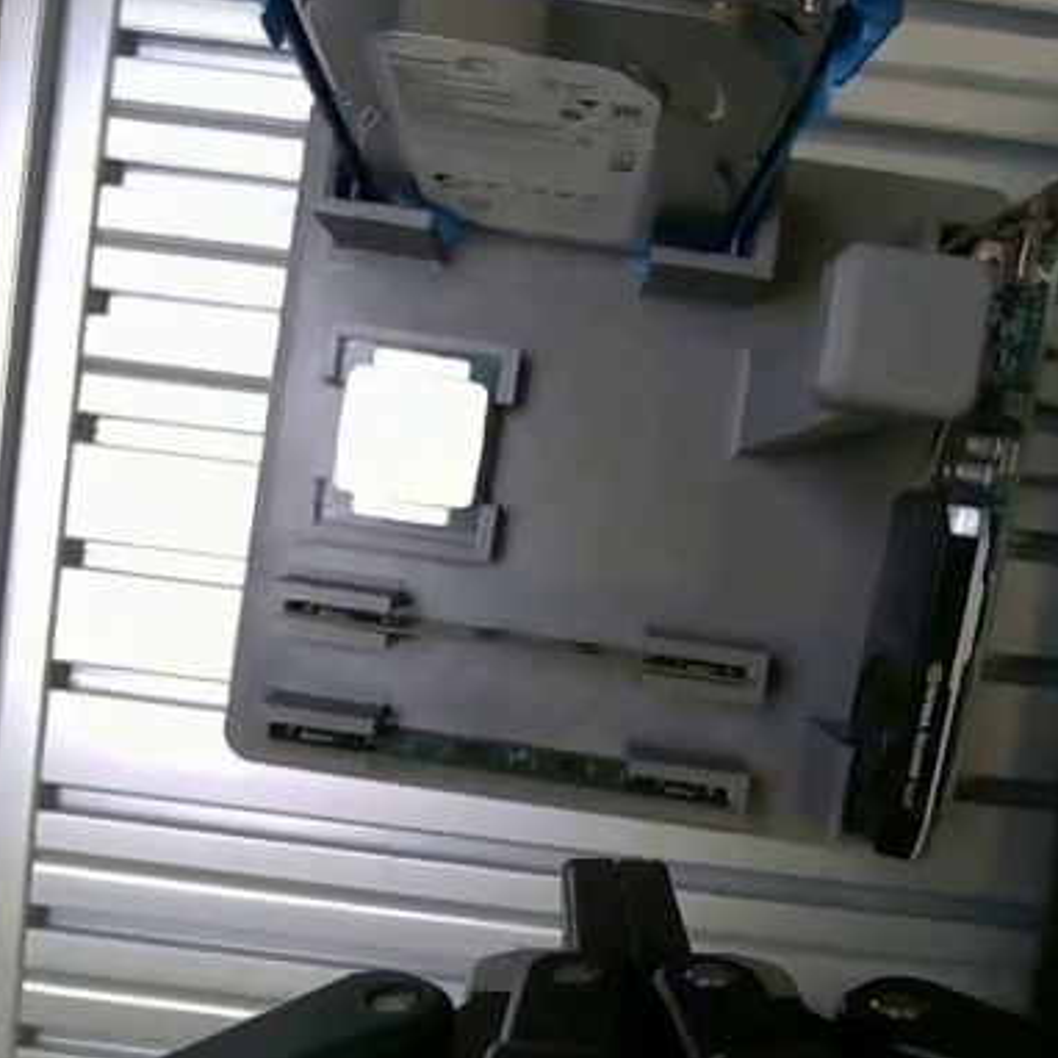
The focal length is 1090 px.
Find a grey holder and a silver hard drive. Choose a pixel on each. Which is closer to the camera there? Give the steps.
Grey holder: at (591, 502), depth ≈ 33.4 cm
Silver hard drive: at (547, 87), depth ≈ 22.2 cm
Comparison: 22.2 < 33.4
Closer to the camera: silver hard drive
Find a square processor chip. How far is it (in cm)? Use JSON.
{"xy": [416, 441], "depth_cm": 32.0}
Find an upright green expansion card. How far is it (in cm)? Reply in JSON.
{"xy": [943, 616], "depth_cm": 26.0}
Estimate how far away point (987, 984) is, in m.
0.347
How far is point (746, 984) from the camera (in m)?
0.111
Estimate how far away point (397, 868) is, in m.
0.349
